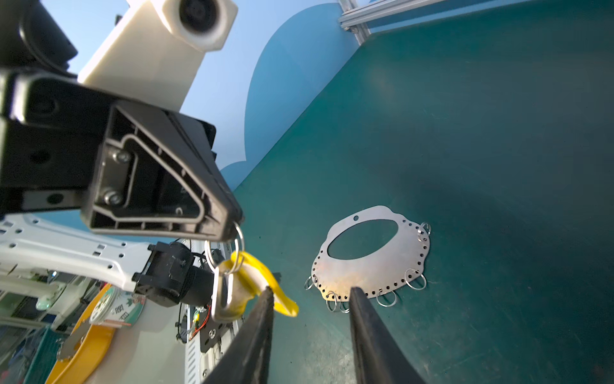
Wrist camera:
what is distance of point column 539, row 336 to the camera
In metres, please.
0.174 metres.
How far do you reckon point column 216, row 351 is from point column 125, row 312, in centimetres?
39.8 centimetres.
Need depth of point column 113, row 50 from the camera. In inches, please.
3.8 inches.
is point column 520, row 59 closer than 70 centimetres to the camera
Yes.
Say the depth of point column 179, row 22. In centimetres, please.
10.6 centimetres.
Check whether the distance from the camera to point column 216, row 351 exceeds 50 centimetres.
No.
